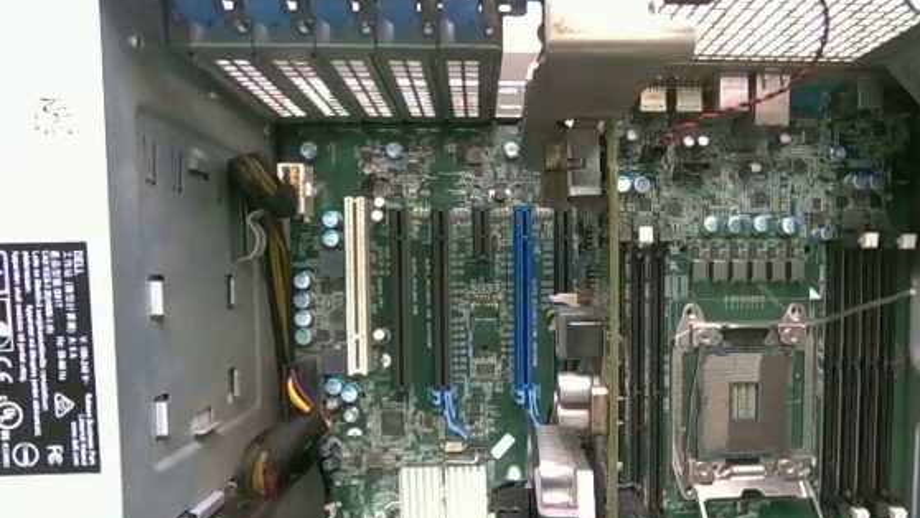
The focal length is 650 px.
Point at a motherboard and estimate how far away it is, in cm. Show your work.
Location: (441, 253)
Edge pixels: (296, 337), (905, 340)
Size in pixels = √((905 − 296)² + (340 − 337)²) = 609 px
Actual size ≈ 31.7 cm
Distance = focal length × actual size ÷ size in pixels = 650 × 31.7 ÷ 609 = 33.8 cm
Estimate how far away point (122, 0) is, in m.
0.186
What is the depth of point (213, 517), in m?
0.232
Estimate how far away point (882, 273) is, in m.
0.341
